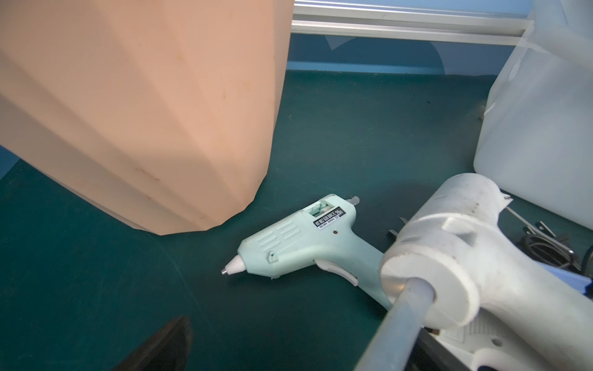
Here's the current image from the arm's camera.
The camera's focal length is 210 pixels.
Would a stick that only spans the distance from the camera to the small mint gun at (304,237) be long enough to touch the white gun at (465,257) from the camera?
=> yes
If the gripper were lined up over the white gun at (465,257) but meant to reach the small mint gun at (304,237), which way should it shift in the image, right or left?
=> left
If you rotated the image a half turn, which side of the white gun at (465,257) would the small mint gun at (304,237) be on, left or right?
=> right
